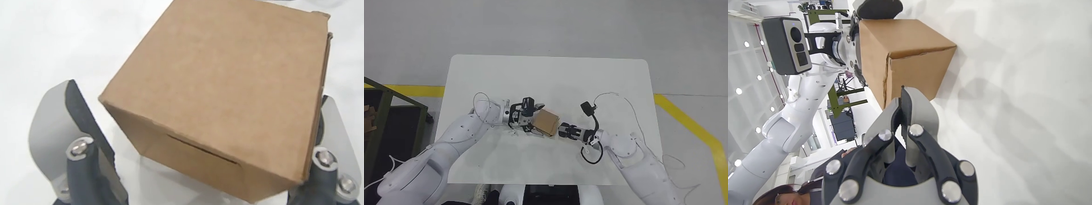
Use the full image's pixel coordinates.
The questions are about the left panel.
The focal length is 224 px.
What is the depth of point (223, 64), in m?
0.10
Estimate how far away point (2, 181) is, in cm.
14.0
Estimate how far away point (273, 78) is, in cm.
9.5
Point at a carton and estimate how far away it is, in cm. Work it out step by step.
Position in the image: (224, 80)
Edges: (122, 65), (319, 116)
Size in the image = √((319 − 122)² + (116 − 65)²) = 203 px
True size ≈ 8.5 cm
Depth = focal length × true size / size in the image = 224 × 8.5 / 203 = 9.4 cm
